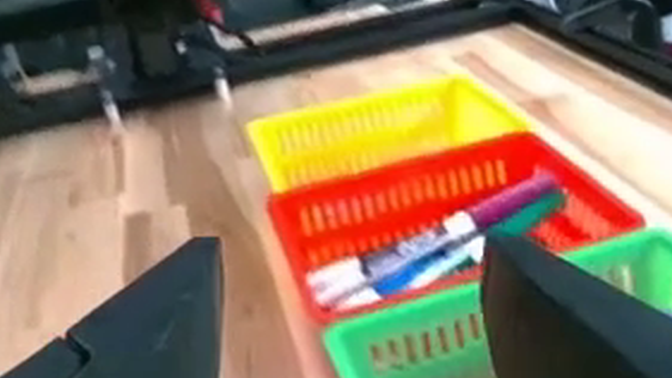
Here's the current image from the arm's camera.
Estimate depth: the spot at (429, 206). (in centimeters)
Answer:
43 cm
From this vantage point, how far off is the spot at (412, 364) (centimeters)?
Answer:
32 cm
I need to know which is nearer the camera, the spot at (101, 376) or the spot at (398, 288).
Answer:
the spot at (101, 376)
